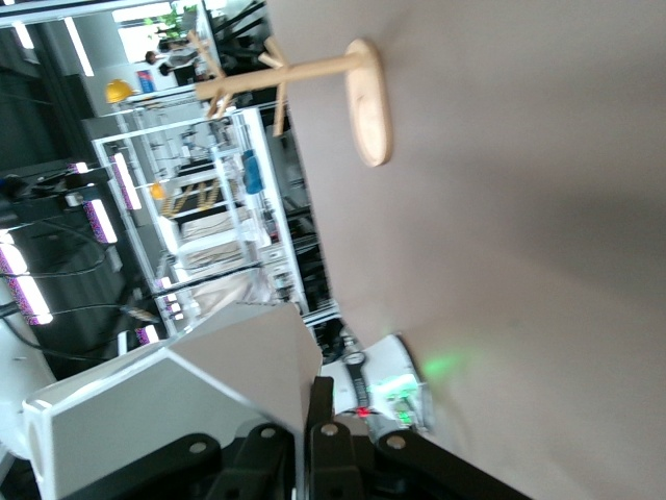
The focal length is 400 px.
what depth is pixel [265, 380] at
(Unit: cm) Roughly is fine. 14 centimeters
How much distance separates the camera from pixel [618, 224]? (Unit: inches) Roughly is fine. 13 inches
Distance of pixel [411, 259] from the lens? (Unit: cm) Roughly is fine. 77 centimeters
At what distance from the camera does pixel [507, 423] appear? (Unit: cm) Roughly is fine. 60 centimeters
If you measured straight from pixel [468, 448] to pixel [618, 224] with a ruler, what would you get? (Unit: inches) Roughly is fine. 24 inches
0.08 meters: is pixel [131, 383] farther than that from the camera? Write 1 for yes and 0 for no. 1
